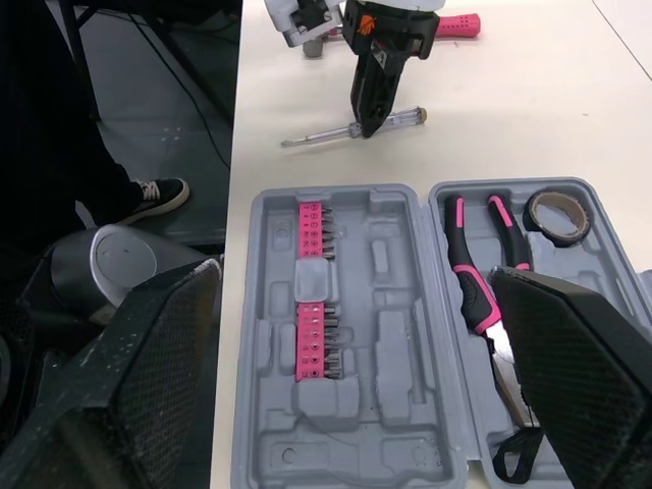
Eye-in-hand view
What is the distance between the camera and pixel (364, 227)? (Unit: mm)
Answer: 285 mm
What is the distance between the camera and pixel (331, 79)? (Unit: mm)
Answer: 384 mm
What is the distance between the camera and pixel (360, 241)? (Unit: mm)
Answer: 279 mm
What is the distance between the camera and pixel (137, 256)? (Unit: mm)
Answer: 365 mm
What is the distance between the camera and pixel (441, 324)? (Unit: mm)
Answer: 237 mm
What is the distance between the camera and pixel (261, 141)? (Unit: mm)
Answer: 345 mm
